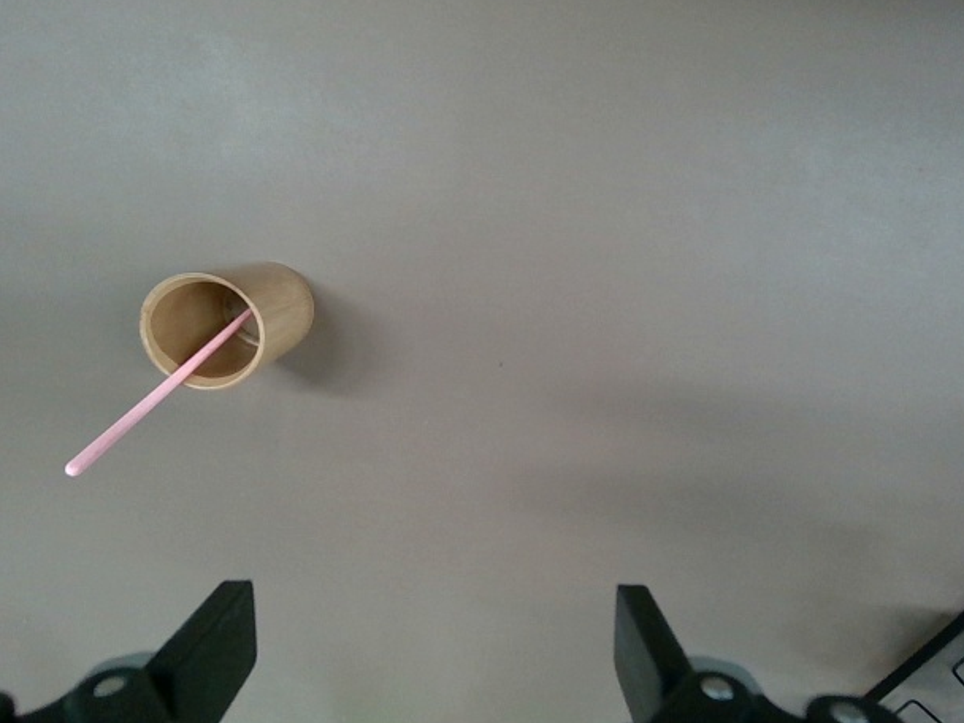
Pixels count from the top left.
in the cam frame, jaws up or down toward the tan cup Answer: up
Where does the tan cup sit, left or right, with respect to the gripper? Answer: left
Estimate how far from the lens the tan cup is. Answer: 47 cm
